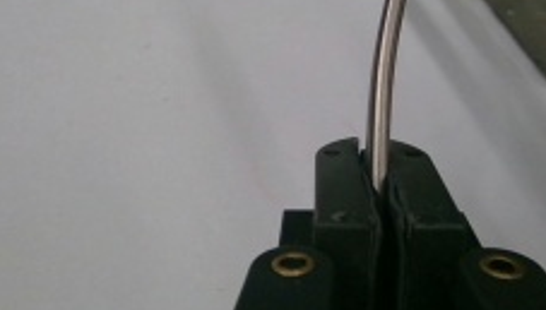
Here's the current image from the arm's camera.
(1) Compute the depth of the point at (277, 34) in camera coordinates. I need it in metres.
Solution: 0.207
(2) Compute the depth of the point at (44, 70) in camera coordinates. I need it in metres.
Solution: 0.216
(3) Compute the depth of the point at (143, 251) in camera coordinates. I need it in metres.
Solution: 0.181
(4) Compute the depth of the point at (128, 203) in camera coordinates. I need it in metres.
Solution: 0.189
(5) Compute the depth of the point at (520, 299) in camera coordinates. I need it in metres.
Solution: 0.061
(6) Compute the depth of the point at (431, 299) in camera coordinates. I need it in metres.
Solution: 0.076
